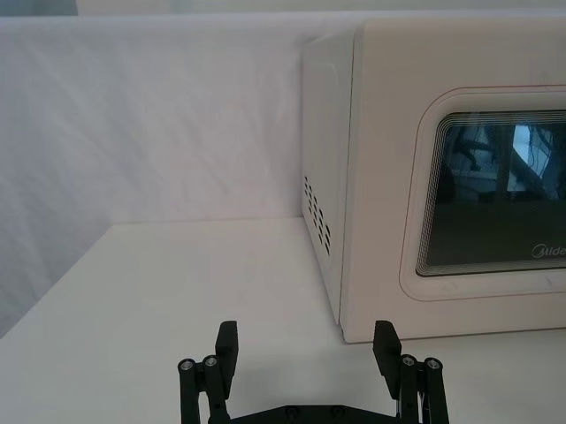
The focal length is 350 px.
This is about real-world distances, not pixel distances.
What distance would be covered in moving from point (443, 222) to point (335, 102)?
12.0cm

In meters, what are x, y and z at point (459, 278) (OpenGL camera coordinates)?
(0.136, -0.052, -0.274)

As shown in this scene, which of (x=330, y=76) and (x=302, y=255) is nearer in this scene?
(x=330, y=76)

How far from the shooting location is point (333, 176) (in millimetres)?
292

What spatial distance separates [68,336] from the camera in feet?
1.029

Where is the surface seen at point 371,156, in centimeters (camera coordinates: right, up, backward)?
(5.5, 3.5, -22.4)

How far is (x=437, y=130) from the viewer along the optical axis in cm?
22.2

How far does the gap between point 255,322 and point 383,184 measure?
0.596 feet

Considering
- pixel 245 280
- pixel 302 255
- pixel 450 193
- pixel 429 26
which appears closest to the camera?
pixel 429 26

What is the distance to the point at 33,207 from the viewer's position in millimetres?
536

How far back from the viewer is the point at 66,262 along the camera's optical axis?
58.0cm

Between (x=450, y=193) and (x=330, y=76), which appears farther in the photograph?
(x=330, y=76)

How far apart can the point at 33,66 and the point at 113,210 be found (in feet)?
0.718

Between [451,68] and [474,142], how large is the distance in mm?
54

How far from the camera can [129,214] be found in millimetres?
552

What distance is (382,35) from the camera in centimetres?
19.4

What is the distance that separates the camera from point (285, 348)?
297mm

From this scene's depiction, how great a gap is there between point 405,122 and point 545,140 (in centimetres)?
10.3

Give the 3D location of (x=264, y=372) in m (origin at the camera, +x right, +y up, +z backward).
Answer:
(-0.016, -0.125, -0.273)

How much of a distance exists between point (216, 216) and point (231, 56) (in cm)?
24.1

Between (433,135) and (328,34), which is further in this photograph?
(328,34)

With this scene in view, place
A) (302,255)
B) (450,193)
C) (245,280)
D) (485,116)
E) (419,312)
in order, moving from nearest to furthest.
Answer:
(485,116) < (450,193) < (419,312) < (245,280) < (302,255)

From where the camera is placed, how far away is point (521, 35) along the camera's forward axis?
0.198m
